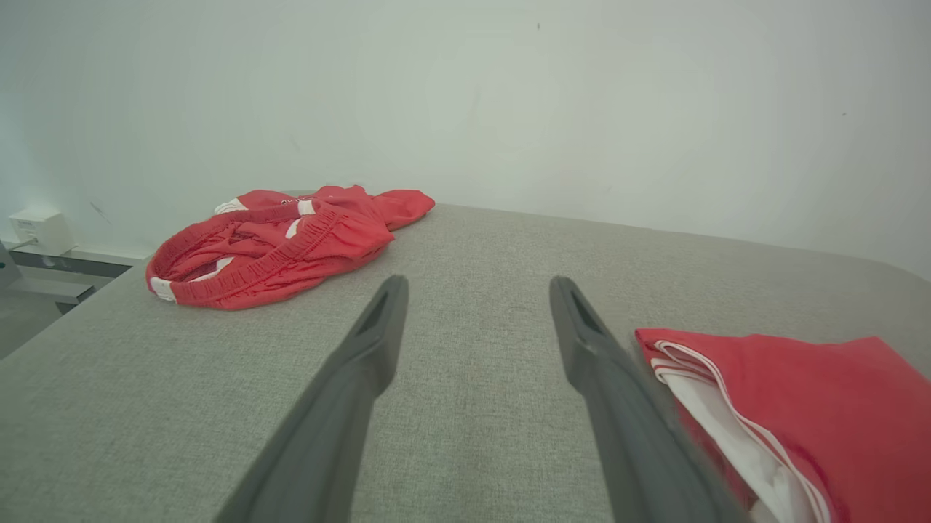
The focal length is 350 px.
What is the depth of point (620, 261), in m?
0.38
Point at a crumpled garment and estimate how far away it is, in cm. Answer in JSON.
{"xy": [291, 242], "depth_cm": 28.9}
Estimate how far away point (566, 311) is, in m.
0.09
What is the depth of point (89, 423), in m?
0.19
